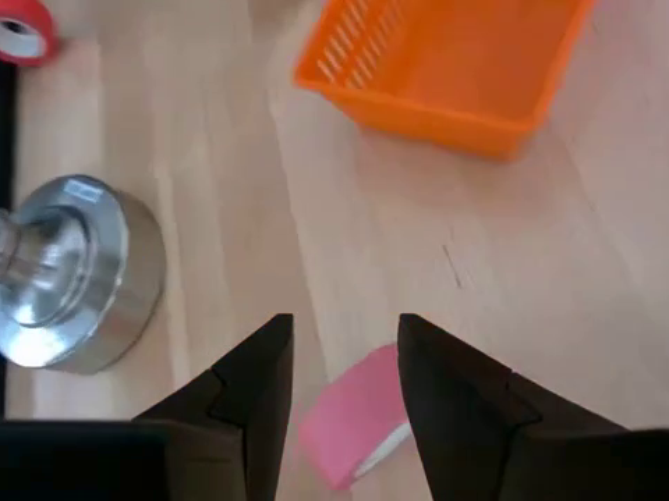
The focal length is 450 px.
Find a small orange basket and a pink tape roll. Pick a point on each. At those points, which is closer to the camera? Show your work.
Small orange basket: pixel (439, 70), depth ≈ 24.9 cm
Pink tape roll: pixel (356, 426), depth ≈ 15.9 cm
Depths: 15.9 < 24.9
Closer to the camera: pink tape roll
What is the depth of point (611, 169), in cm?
20.1
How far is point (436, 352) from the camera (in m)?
0.08
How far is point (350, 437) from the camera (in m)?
0.16
